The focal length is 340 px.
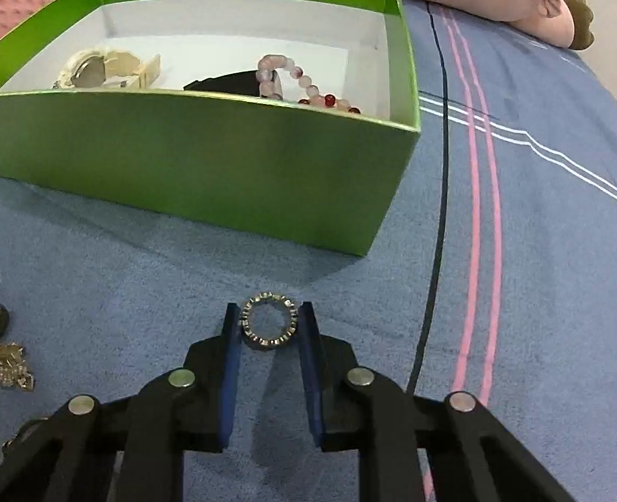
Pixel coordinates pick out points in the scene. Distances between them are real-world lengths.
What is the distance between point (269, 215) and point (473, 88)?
224 millimetres

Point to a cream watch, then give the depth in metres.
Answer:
(103, 69), 0.184 metres

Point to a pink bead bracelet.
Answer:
(294, 83)

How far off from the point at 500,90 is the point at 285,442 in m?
0.31

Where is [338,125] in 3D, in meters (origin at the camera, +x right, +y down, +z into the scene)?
(0.009, -0.035, 0.091)

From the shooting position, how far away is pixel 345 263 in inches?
5.83

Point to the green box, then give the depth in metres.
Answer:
[179,157], 0.113 metres

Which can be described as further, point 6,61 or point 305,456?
point 6,61

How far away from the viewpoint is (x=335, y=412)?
75 mm

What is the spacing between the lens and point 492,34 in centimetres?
32.9

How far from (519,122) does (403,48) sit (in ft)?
0.54

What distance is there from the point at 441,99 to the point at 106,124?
8.79 inches

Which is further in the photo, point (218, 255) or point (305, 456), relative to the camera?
point (218, 255)

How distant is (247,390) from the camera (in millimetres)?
118

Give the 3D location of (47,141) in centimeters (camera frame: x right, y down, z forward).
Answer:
(-12.0, -5.0, 11.5)

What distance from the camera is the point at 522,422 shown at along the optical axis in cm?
11.5

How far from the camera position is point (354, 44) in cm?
24.1

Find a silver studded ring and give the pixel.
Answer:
(269,321)

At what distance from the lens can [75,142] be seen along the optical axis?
0.11m

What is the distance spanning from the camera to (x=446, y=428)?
0.07 meters

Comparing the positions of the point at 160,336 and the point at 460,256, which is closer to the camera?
the point at 160,336
